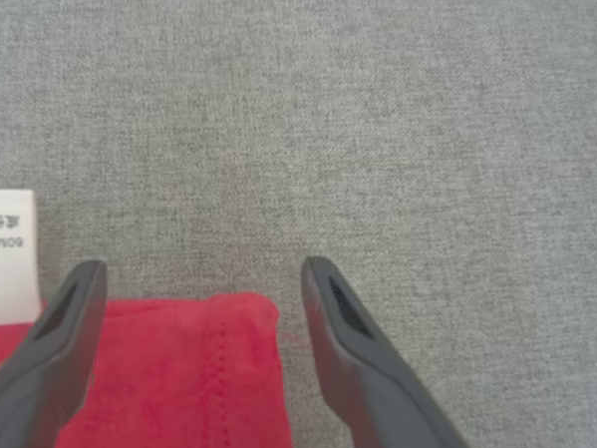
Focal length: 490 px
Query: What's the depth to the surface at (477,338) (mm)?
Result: Approximately 134 mm.
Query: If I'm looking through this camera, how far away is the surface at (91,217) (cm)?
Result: 12.1 cm from the camera.
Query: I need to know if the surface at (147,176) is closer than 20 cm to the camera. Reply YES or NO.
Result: YES
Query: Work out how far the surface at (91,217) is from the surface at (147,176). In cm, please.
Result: About 1.8 cm apart.
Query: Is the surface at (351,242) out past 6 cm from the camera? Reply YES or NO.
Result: YES
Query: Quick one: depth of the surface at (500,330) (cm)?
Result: Looks like 13.6 cm.
